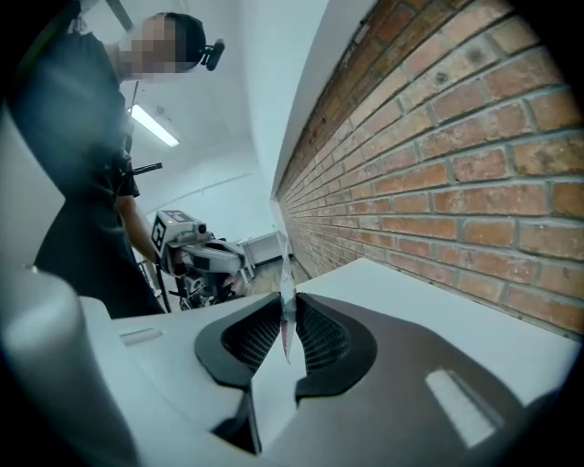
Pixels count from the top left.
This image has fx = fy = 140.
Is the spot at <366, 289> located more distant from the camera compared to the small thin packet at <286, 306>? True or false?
true

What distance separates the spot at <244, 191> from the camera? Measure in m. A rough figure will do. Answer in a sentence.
As far as I can tell, the spot at <244, 191> is 2.84 meters from the camera.

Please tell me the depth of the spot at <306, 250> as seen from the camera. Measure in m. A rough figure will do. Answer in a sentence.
The camera's distance to the spot at <306, 250> comes out to 1.61 meters.

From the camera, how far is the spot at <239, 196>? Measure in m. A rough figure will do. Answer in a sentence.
As far as I can tell, the spot at <239, 196> is 2.84 meters from the camera.

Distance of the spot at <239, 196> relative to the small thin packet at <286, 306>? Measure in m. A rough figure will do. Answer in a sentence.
The distance from the small thin packet at <286, 306> to the spot at <239, 196> is 3.05 meters.

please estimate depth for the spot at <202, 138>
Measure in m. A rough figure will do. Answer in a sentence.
The spot at <202, 138> lies at roughly 2.28 meters from the camera.

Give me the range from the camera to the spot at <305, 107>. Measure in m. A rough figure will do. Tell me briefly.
The depth of the spot at <305, 107> is 0.44 meters.

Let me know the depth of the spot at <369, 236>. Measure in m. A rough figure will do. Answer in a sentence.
The estimated depth of the spot at <369, 236> from the camera is 0.48 meters.

